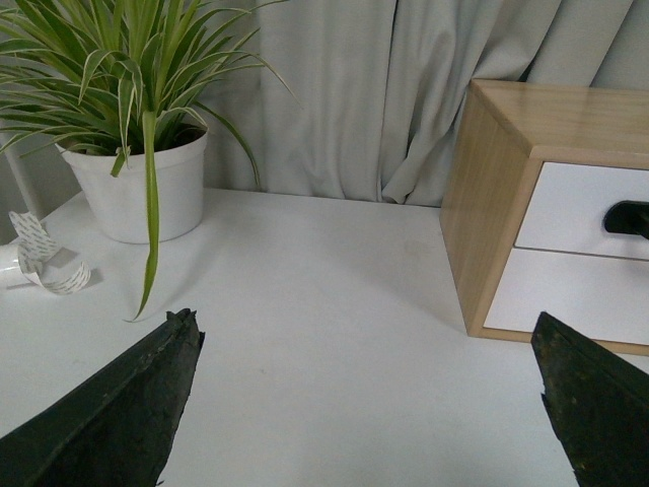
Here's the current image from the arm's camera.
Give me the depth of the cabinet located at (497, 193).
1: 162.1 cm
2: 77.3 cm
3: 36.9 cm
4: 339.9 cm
3
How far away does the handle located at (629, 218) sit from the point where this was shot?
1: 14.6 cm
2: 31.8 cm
2
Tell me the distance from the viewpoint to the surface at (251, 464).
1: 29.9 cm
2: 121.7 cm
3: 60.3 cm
1
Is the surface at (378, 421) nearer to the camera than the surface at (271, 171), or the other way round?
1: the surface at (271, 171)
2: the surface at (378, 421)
2
